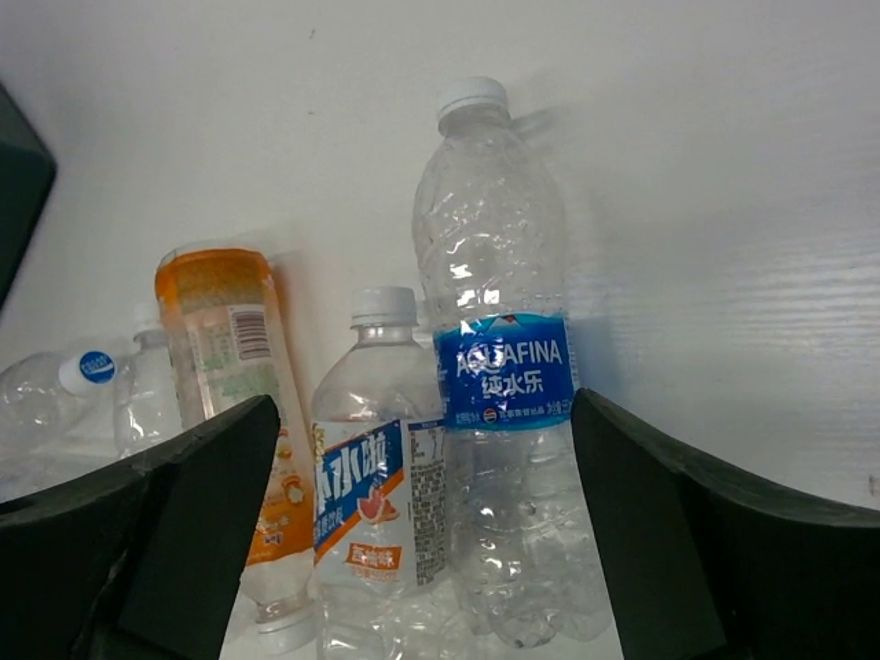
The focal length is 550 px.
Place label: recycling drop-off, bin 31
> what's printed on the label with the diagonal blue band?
It has large white Chinese characters on the blue band, a picture of a pinkish-red fruit slice and a small orange box with text.
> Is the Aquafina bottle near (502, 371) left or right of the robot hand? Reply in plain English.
Right for the Aquafina bottle near (502, 371).
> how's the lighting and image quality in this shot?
It's a bit dim and slightly soft, with bright glints on the clear plastic, but the larger label text is still readable.
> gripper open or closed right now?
Open, fingers apart
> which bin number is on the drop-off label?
The label says bin 31.
